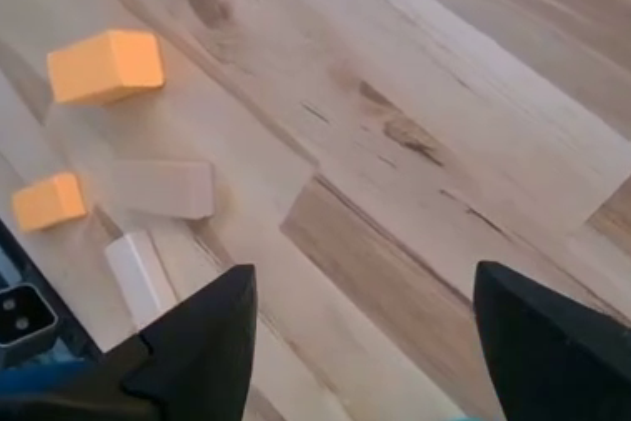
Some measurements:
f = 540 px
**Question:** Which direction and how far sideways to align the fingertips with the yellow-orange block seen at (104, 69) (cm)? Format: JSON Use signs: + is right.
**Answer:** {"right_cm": -12.5}

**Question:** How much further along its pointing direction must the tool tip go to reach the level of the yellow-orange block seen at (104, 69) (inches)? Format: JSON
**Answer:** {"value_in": 7.7}

